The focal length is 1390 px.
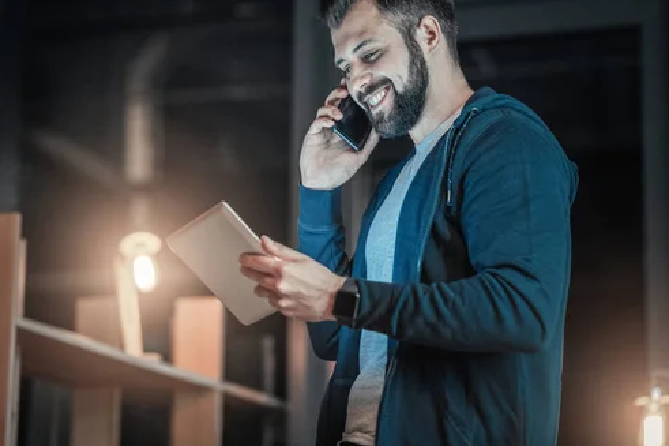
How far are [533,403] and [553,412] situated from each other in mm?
38

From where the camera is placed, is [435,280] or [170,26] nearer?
[435,280]

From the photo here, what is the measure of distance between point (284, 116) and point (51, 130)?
101 centimetres

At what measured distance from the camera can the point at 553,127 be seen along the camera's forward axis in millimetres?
5862

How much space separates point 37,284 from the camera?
511 centimetres

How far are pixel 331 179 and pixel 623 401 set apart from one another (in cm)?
279

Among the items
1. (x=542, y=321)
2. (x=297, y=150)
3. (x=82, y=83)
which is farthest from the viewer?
(x=82, y=83)

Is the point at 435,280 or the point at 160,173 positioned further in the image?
the point at 160,173

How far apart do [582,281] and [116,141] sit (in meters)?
2.47

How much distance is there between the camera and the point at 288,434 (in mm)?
4575

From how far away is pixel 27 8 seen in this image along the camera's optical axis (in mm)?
4885

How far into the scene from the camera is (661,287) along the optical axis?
12.7ft

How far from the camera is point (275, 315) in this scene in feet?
17.2

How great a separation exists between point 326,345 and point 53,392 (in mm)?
2257

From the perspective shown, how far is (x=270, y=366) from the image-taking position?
480 cm

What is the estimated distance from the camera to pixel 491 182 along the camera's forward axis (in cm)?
169

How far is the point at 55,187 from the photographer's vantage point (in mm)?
5384

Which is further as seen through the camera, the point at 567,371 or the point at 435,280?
the point at 567,371

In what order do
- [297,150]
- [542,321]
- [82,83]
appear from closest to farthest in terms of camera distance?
[542,321] → [297,150] → [82,83]

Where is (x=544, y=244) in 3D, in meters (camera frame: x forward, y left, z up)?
(1.66, -0.25, -0.03)

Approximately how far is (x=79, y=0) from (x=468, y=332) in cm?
360

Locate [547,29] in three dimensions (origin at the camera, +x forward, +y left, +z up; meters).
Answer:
(4.13, -0.63, 0.57)

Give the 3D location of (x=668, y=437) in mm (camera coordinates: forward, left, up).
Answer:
(3141, -753, -483)
